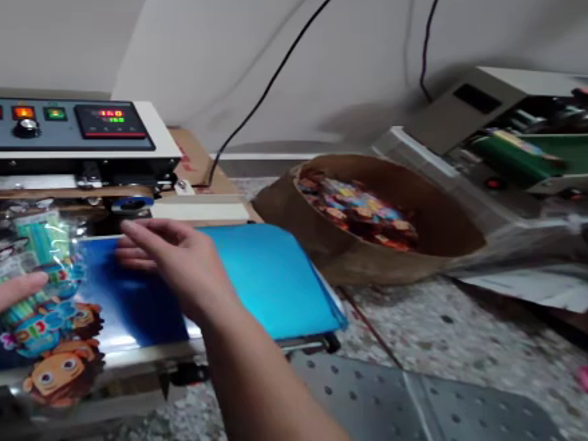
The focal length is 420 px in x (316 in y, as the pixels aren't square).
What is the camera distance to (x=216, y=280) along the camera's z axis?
0.385 meters

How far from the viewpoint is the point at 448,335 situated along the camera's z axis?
4.195ft

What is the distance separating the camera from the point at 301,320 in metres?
0.510

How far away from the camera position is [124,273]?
0.433 metres

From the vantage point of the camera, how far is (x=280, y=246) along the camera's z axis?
0.569m

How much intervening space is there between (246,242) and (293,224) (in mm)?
536

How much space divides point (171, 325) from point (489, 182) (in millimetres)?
930

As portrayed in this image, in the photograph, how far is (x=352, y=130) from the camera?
4.093 ft

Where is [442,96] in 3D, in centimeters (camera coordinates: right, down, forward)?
(35.5, -40.9, 120.9)

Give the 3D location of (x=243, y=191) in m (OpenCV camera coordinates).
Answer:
(-0.128, -0.098, 1.291)

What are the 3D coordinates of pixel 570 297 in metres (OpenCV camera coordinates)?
(0.542, 0.182, 1.336)

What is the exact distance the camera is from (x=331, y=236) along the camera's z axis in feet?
3.290

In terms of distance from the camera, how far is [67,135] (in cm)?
38.9

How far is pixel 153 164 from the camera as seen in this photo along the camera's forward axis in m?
0.467
